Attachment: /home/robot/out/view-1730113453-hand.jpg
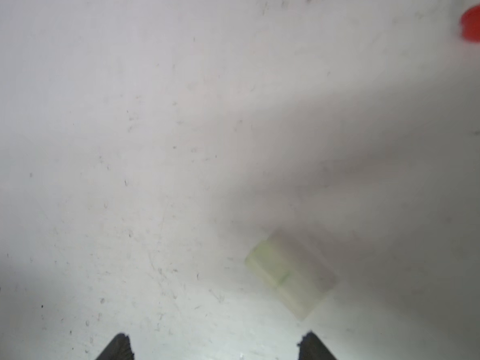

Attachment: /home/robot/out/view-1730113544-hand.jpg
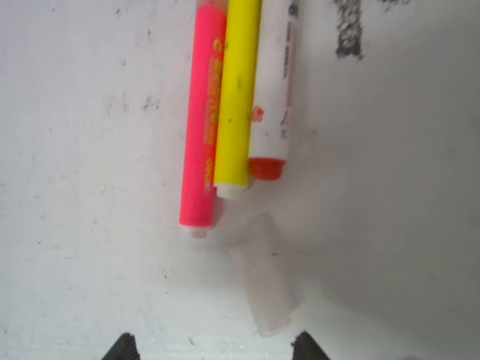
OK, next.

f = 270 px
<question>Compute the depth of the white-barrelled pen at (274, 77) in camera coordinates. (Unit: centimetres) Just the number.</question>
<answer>10.9</answer>
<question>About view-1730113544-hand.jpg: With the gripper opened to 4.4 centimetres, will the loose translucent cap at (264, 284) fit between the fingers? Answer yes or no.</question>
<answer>Yes.</answer>
